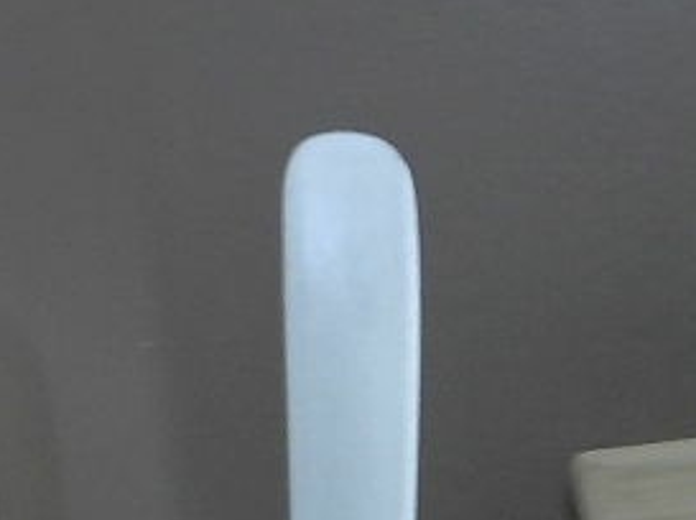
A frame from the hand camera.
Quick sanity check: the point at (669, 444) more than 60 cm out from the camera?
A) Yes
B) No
B)
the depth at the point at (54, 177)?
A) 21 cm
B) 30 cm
B)
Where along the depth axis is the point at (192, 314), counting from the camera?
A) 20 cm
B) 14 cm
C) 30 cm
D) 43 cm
C)
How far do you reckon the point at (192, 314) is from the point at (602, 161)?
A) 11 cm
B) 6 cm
A)
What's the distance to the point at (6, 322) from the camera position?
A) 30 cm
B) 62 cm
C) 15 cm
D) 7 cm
A)
